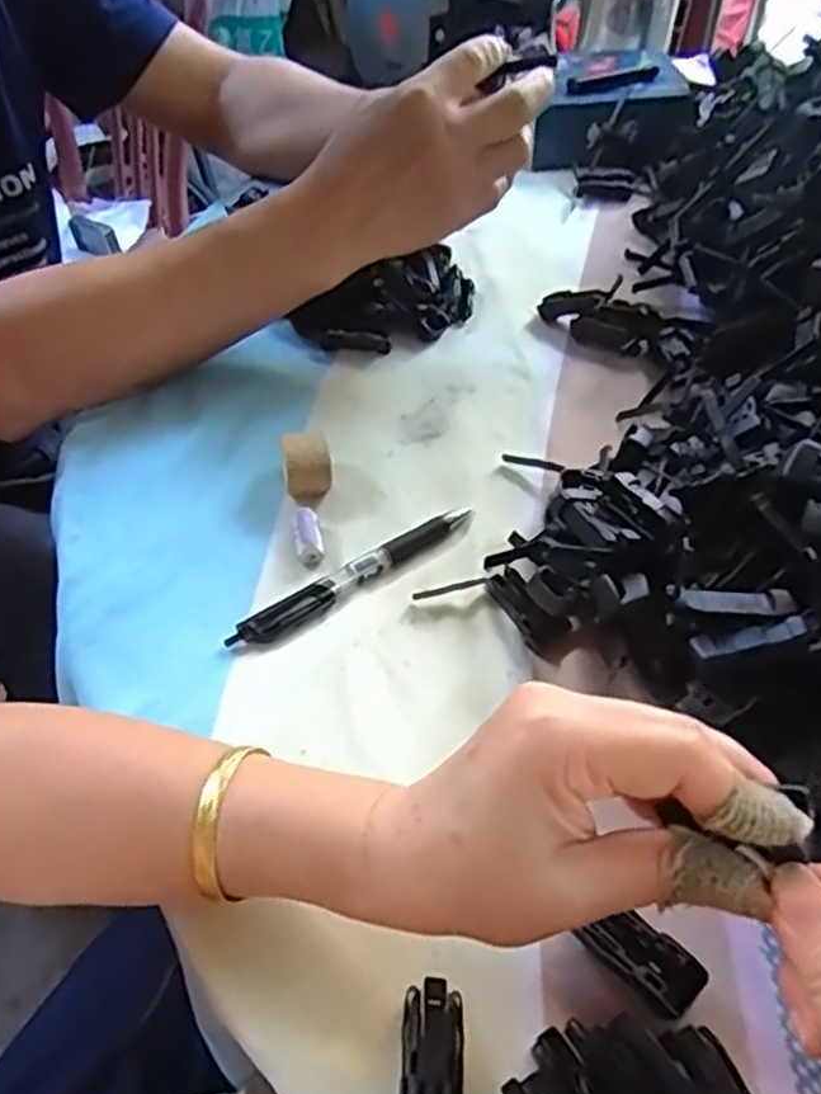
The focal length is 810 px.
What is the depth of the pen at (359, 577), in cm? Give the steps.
Edge pixels: (229, 647), (472, 510)
True size across the view ≈ 14.0 cm
Size in the image = √((472 − 229)² + (647 − 510)²) = 279 px
Distance from the camera = focal length × true size / size in the image = 810 × 14.0 / 279 = 40.6 cm
